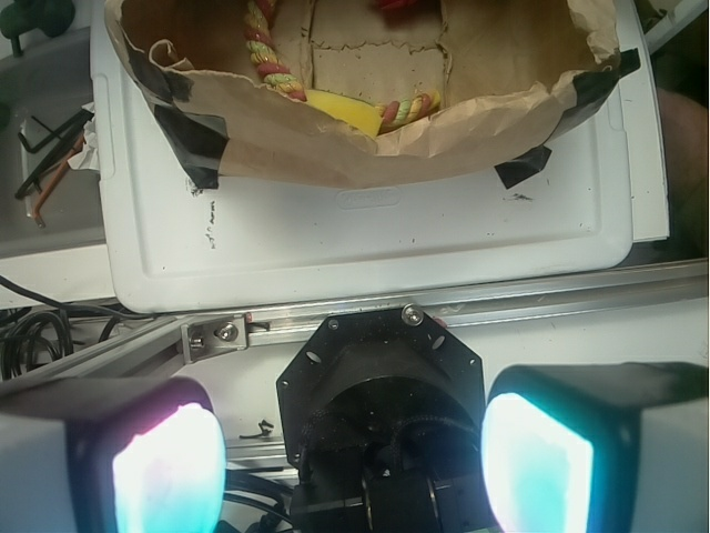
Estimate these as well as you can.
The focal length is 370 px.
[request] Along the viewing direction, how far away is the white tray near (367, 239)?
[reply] 278 millimetres
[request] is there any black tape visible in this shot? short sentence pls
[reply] Yes, there are pieces of black tape on the brown paper.
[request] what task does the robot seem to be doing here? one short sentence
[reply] It looks like it's putting items into a brown paper bag or taking them out.
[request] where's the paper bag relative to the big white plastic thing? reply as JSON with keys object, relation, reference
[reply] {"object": "paper bag", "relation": "on", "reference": "white plastic lid or tray"}
